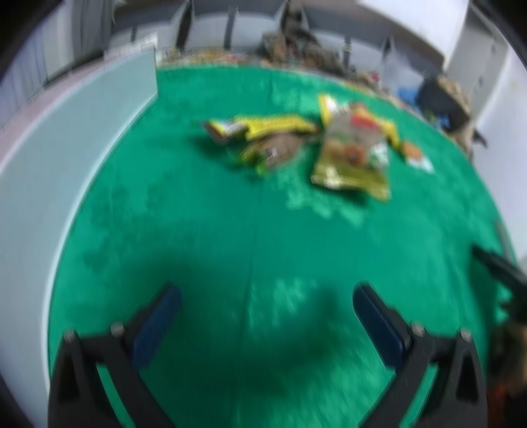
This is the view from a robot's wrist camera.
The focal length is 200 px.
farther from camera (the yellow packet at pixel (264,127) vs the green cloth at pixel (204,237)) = yellow packet
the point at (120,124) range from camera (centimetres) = 19
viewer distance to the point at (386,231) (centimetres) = 17
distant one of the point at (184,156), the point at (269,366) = point at (184,156)
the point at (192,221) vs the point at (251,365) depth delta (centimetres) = 5
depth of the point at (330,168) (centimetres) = 16
